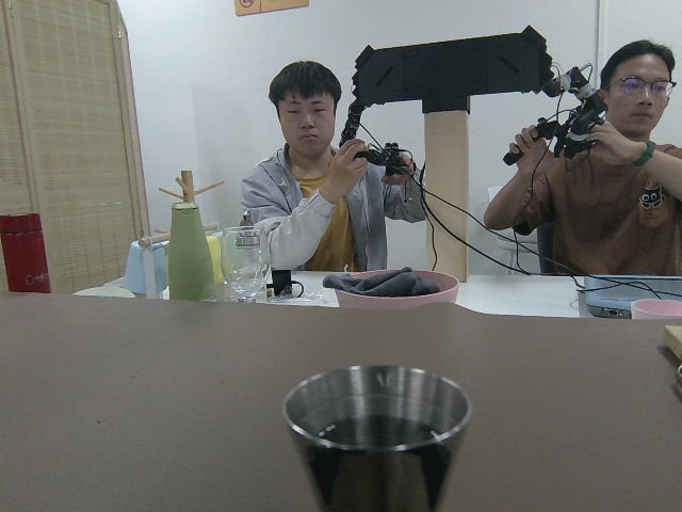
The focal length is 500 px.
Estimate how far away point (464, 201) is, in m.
1.15
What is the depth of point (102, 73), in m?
1.82
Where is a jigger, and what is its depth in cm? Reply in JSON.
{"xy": [377, 431], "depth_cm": 14.4}
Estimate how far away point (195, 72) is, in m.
2.60
